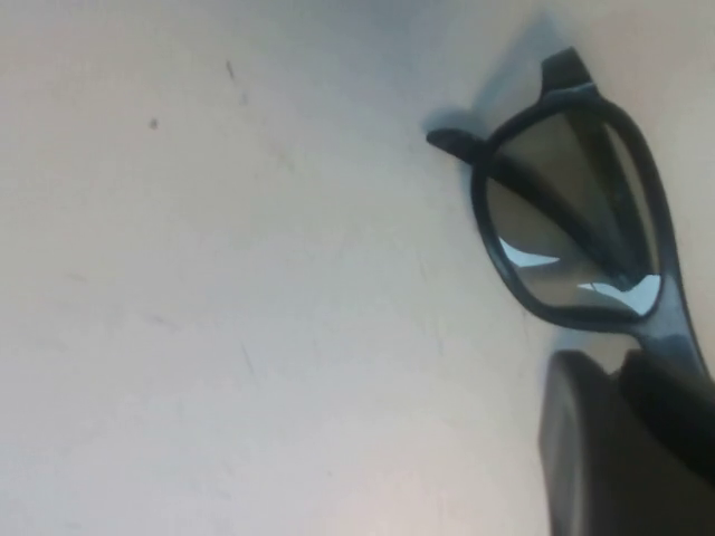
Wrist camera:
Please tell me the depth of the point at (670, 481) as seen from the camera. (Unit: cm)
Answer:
Roughly 7.6cm.
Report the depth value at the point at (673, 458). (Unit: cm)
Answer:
Roughly 8.2cm.
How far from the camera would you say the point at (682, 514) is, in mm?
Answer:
Roughly 69mm.
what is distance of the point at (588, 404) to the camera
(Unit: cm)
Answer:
Roughly 9.6cm.
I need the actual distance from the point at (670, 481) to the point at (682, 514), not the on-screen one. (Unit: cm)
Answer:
Roughly 0.8cm.
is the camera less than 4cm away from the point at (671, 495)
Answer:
Nope.
